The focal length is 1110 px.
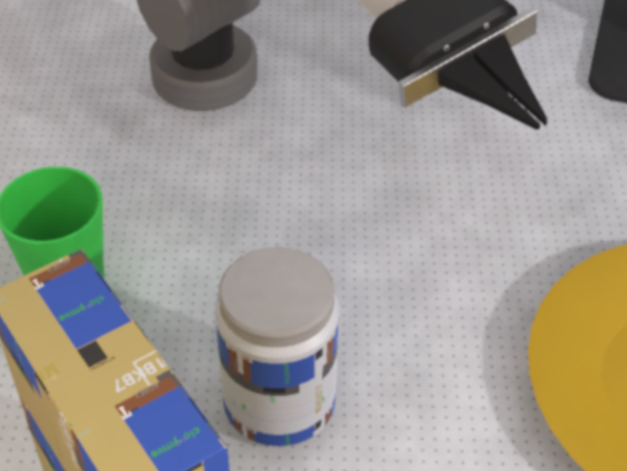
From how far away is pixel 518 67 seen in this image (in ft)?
2.56

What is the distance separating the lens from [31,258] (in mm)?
807

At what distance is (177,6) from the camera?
95.0cm

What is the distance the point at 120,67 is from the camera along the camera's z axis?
3.549 ft

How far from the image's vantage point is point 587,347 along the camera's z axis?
0.85 meters

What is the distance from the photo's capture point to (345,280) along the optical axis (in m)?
0.90

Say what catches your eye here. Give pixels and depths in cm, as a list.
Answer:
- cup [51,216]: 86.9 cm
- jar [277,345]: 70.8 cm
